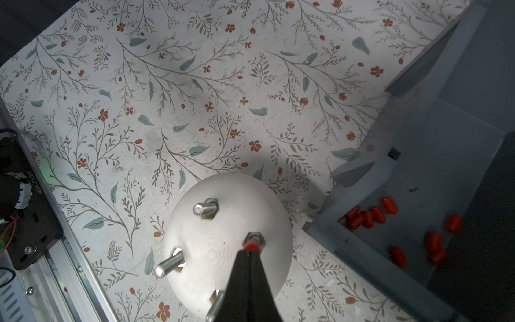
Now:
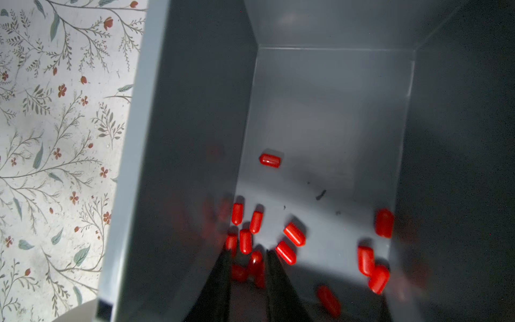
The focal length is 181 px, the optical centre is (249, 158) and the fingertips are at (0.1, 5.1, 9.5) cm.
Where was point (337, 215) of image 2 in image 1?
[419, 207]
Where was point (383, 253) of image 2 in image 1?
[446, 241]
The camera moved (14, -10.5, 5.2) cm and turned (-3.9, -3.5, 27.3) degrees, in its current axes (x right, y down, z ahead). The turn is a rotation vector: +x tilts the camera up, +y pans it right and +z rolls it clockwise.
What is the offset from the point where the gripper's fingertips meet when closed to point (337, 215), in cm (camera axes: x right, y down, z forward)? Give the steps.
In image 1: (419, 207)
Lens distortion: small
Without the rotation = (419, 207) rotated by (3.9, 3.5, -27.3) degrees = (442, 106)
Parallax in y = 106 − 215 = -109 px
Pixels from centre = 106 − 158 = -52 px
Depth = (focal length × move down − pixels from centre × move ahead) / parallax = (181 × (-10.5) − (-52) × 5.2) / (-109) = (-1900.5 − (-270.4)) / (-109) = -1630.1 / (-109) = 15.0 cm
Right of the camera ≈ 7.3 cm
Down from the camera ≈ 4.4 cm
Offset = (right, down, depth) − fingertips = (7.3, 4.4, 15.0) − (0.1, 5.1, 9.5) = (7.2, -0.7, 5.5) cm
If I closed now, would that point be between the fingertips? no
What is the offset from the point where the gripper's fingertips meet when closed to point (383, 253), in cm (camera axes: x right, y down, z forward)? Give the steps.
In image 1: (446, 241)
Lens distortion: small
Without the rotation = (446, 241) rotated by (3.9, 3.5, -27.3) degrees = (484, 125)
Parallax in y = 125 − 253 = -128 px
Pixels from centre = 125 − 158 = -33 px
Depth = (focal length × move down − pixels from centre × move ahead) / parallax = (181 × (-10.5) − (-33) × 5.2) / (-128) = (-1900.5 − (-171.6)) / (-128) = -1728.9 / (-128) = 13.5 cm
Right of the camera ≈ 10.1 cm
Down from the camera ≈ 6.7 cm
Offset = (right, down, depth) − fingertips = (10.1, 6.7, 13.5) − (0.1, 5.1, 9.5) = (10.0, 1.6, 4.0) cm
If I closed now, would that point be between the fingertips? no
